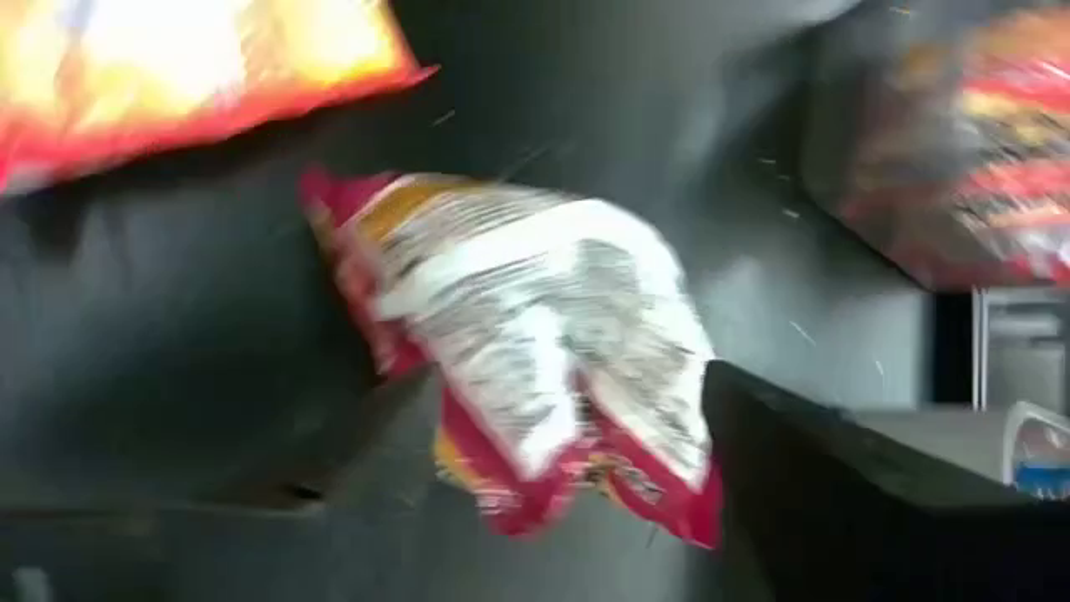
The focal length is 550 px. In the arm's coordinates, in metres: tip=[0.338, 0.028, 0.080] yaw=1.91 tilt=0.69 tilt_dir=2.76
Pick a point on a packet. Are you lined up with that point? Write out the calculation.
Packet: pixel (510, 283)
Spot straight below the gripper: (534, 387)
Gap right in the picture ≈ -0.005 m
Gap up in the picture ≈ 0.024 m
Picture right, in the arm's axes = (cos(yaw), sin(yaw)) = (cos(1.91), sin(1.91)) = (-0.333, 0.943)
Picture up, in the arm's axes = (-sin(yaw), cos(yaw)) = (-0.943, -0.333)
Move = gap right × picture right + gap up × picture up = -0.005 × (-0.333, 0.943) + 0.024 × (-0.943, -0.333) = (-0.021, -0.013) m
New position = tip + move = (0.338, 0.028) + (-0.021, -0.013) = (0.317, 0.015) m
Distance to move = √((-0.021)² + (-0.013)²) = 0.025 m
Lined up (within 0.02 m)? 0.025 ≥ 0.02, so no
